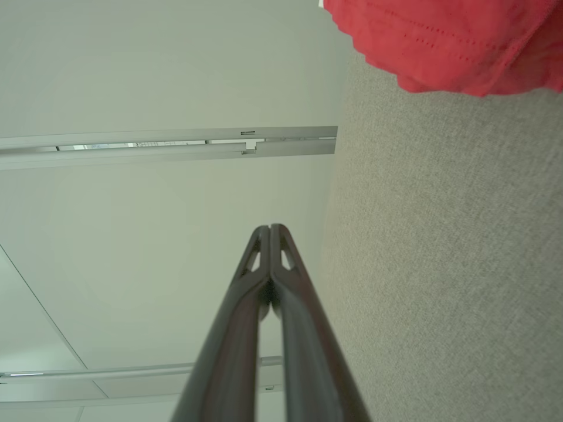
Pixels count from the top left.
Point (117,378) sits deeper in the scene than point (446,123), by 101.8 centimeters.
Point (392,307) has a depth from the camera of 25.8 centimeters.
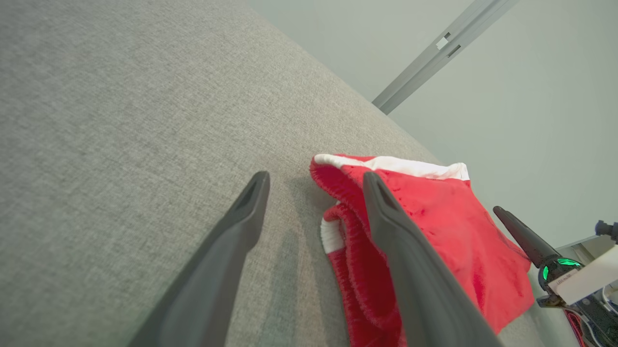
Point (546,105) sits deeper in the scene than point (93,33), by 44.2 centimeters.
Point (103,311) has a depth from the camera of 7.5 centimeters.
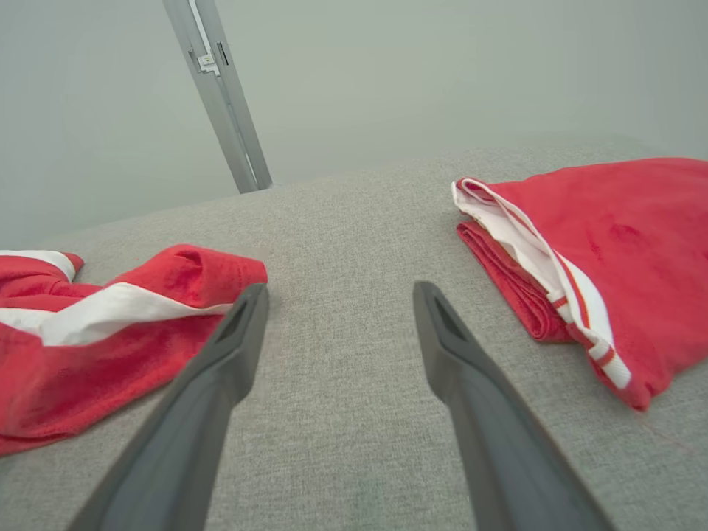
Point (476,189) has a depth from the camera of 26.9 centimeters.
